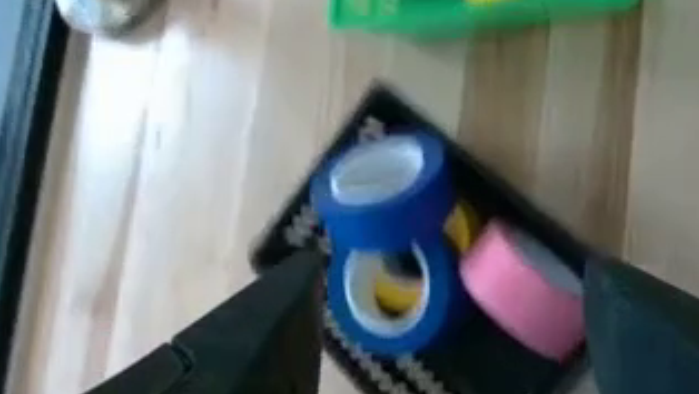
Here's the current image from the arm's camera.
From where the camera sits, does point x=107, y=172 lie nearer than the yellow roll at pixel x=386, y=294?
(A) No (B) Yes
A
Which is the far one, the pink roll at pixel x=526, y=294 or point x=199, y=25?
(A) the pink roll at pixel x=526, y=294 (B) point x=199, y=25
B
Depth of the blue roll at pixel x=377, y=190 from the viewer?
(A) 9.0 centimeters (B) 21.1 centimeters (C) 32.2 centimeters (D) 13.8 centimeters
C
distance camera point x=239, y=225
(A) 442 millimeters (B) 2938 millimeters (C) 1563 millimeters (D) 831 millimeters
A
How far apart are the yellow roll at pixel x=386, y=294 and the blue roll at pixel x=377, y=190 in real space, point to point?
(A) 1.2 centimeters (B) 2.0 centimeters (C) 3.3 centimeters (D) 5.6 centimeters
D
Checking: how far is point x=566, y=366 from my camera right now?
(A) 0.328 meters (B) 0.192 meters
A
